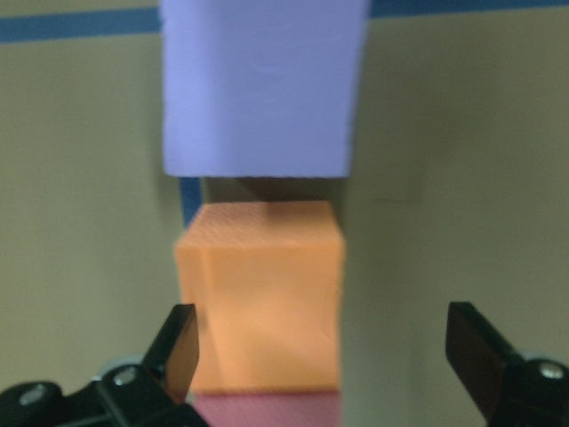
The actual distance between the spot at <200, 23> and the spot at <161, 46> is close to 7 cm.
The spot at <514, 232> sits 20 cm from the camera.
The spot at <170, 195> sits 19 cm from the camera.
The distance from the camera to the spot at <205, 396> comes out to 17 cm.
A straight line from the spot at <235, 267> to the spot at <205, 396> would be 6 cm long.
In the depth comparison of the spot at <161, 46> and the spot at <235, 267>, the closer one is the spot at <235, 267>.
In this image, the depth of the spot at <200, 23> is roughly 11 cm.
